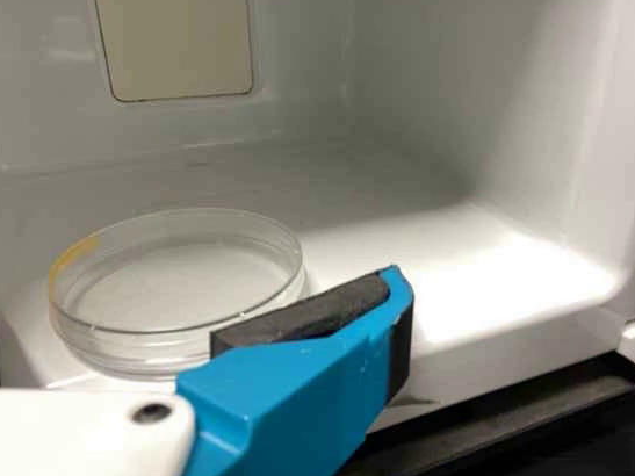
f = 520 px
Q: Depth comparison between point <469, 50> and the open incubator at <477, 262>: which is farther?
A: Point <469, 50>
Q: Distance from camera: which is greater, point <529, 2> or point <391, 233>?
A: Point <391, 233>
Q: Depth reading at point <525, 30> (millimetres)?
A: 242 mm
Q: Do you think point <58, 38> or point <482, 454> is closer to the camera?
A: Point <482, 454>
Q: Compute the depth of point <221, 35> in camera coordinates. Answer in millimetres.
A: 394 mm
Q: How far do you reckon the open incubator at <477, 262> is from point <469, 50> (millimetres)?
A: 123 mm
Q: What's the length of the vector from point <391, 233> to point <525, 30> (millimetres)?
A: 117 mm
